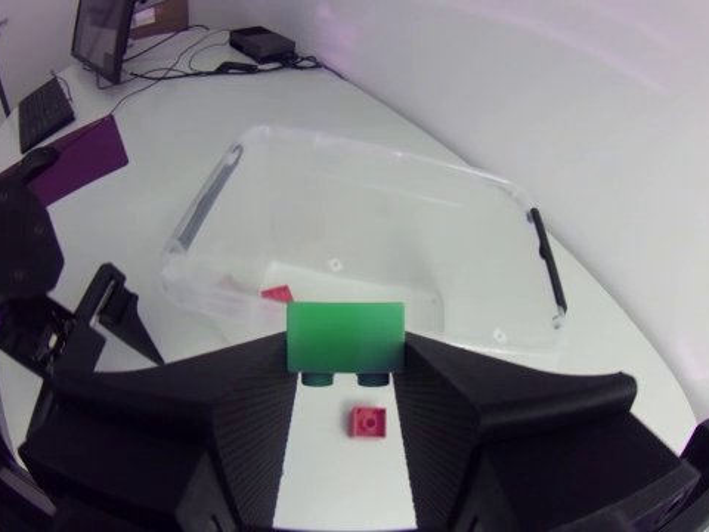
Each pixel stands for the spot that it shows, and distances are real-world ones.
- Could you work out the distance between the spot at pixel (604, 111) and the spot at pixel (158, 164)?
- 0.741 metres
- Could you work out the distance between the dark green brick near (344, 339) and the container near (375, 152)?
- 0.249 metres
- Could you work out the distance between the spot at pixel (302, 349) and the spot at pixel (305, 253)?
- 0.321 metres
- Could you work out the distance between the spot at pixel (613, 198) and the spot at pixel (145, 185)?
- 0.769 metres
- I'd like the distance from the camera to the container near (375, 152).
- 0.308 metres
